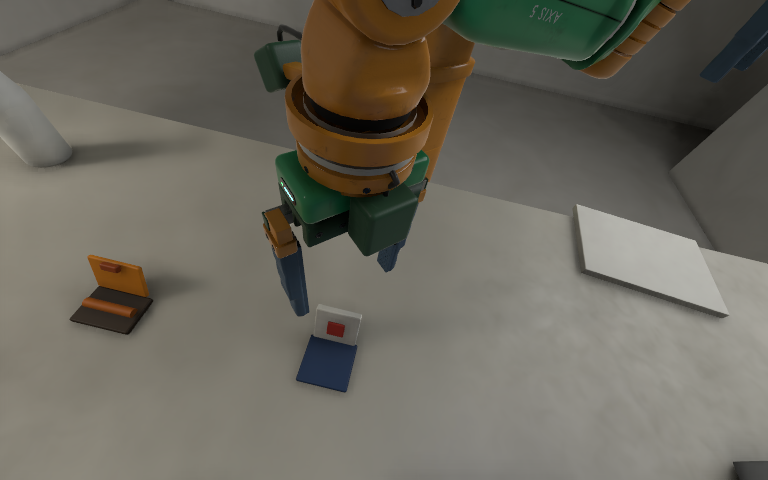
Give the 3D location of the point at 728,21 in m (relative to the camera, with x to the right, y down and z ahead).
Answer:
(2.346, -1.488, 2.074)

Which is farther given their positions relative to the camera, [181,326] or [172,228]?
[172,228]

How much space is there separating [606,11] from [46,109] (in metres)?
0.740

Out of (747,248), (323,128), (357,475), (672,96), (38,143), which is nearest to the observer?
(323,128)

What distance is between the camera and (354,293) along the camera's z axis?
370 millimetres

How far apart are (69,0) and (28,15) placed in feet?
1.028

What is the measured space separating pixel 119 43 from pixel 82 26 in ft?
1.205

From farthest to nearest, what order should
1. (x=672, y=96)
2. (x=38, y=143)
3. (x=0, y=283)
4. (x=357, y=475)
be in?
1. (x=672, y=96)
2. (x=38, y=143)
3. (x=0, y=283)
4. (x=357, y=475)

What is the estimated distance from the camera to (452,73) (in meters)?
0.632

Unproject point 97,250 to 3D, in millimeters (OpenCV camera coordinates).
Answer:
(-335, 12, 357)

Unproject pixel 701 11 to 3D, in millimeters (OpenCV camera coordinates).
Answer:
(2149, -1547, 2061)

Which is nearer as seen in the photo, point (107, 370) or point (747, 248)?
point (107, 370)

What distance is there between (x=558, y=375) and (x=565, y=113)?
8.767ft

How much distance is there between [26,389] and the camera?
10.59 inches

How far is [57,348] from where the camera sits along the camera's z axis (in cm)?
29.1

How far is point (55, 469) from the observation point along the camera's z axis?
24.1 centimetres

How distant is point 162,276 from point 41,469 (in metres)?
0.177

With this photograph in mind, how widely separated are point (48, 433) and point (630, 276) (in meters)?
0.665

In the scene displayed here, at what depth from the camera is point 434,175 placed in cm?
171.9

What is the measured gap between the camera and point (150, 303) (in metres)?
0.325

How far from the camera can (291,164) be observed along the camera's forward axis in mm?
157

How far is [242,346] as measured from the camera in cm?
31.6
